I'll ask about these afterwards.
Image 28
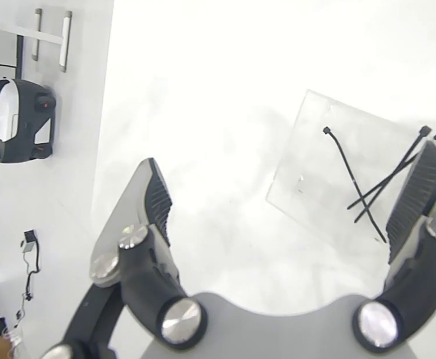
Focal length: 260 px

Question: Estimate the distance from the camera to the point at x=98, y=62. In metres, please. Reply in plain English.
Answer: From the lens, the point at x=98, y=62 is about 2.01 m away.

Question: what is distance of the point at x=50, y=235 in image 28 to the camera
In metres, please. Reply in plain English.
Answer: The depth of the point at x=50, y=235 in image 28 is 2.94 m.

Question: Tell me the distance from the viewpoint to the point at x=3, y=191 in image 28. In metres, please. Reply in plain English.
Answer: The z-distance from the camera to the point at x=3, y=191 in image 28 is 3.70 m.

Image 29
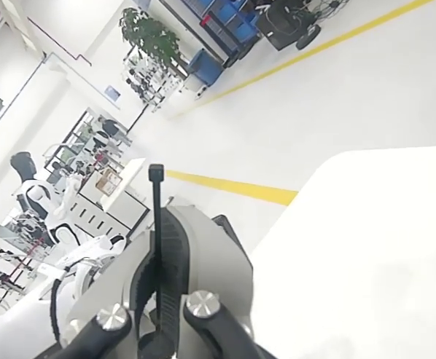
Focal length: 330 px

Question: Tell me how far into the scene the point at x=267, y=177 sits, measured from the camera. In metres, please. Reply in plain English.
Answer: The depth at the point at x=267, y=177 is 2.32 m.

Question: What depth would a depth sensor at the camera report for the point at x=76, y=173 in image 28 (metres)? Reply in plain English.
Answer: From where the picture was taken, the point at x=76, y=173 in image 28 is about 2.46 m away.

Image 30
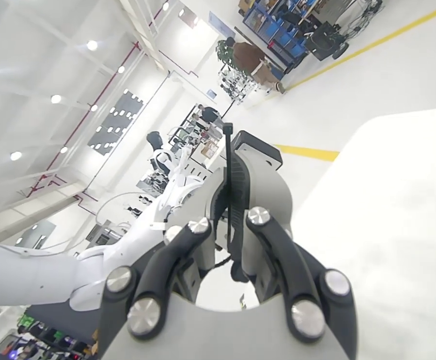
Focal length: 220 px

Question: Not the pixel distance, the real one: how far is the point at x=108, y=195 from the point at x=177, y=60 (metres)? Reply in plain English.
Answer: The point at x=108, y=195 and the point at x=177, y=60 sit about 4.70 m from each other.

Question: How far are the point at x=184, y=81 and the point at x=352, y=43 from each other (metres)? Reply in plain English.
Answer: The distance of the point at x=184, y=81 from the point at x=352, y=43 is about 4.95 m.

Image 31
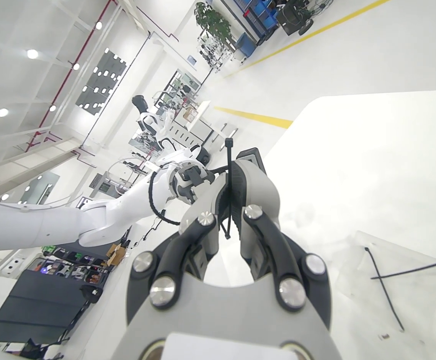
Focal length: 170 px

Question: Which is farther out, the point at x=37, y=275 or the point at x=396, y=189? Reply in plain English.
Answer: Given the point at x=37, y=275 and the point at x=396, y=189, the farther one from the lens is the point at x=37, y=275.

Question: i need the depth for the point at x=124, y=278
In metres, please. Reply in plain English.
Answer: As far as I can tell, the point at x=124, y=278 is 3.57 m from the camera.

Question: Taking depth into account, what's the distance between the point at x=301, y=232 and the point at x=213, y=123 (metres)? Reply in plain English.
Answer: As the crow flies, the point at x=301, y=232 to the point at x=213, y=123 is 3.83 m.

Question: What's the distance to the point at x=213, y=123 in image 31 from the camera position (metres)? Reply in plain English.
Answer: The point at x=213, y=123 in image 31 appears at a camera distance of 3.90 m.

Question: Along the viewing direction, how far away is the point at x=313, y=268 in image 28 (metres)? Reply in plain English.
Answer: Along the camera's viewing axis, the point at x=313, y=268 in image 28 is 0.22 m out.

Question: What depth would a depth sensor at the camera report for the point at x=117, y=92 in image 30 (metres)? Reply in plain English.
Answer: Seen from the camera, the point at x=117, y=92 in image 30 lies at a depth of 6.63 m.

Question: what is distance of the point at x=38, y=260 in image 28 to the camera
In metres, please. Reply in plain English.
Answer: In camera coordinates, the point at x=38, y=260 in image 28 has a depth of 3.21 m.

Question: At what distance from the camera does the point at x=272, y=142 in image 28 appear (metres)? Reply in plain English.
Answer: The depth of the point at x=272, y=142 in image 28 is 0.23 m.

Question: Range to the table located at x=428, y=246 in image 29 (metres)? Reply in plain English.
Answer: The table located at x=428, y=246 in image 29 has a depth from the camera of 0.43 m.

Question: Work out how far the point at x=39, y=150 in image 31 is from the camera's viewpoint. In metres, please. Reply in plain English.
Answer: From where the picture was taken, the point at x=39, y=150 in image 31 is about 5.68 m away.

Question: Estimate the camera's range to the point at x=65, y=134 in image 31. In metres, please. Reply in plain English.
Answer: The depth at the point at x=65, y=134 in image 31 is 6.06 m.

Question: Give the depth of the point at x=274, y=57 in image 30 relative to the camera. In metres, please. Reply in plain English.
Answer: The distance between the lens and the point at x=274, y=57 in image 30 is 4.54 m.

